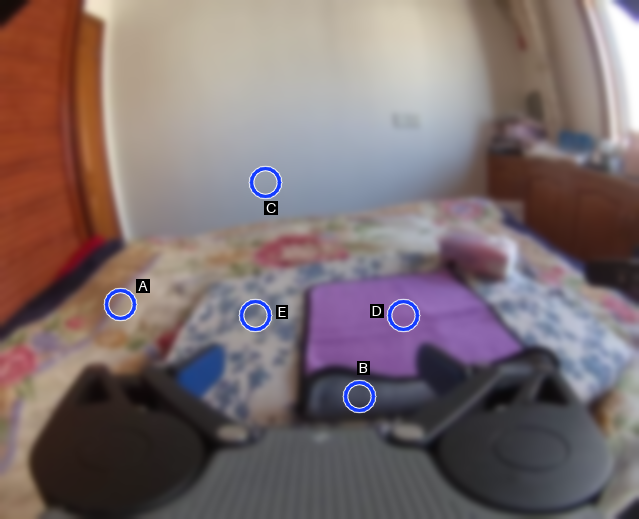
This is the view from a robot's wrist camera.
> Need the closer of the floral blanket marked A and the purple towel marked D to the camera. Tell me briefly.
Should be the purple towel.
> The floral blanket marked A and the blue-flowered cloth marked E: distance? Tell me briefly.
35.0 cm
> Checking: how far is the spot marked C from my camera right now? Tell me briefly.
Roughly 170.3 cm.
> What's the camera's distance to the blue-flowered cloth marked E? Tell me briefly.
It's 47.9 cm away.
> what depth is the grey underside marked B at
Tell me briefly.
Roughly 26.7 cm from the viewpoint.
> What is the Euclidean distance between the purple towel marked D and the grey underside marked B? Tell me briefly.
I'd say 18.7 cm.
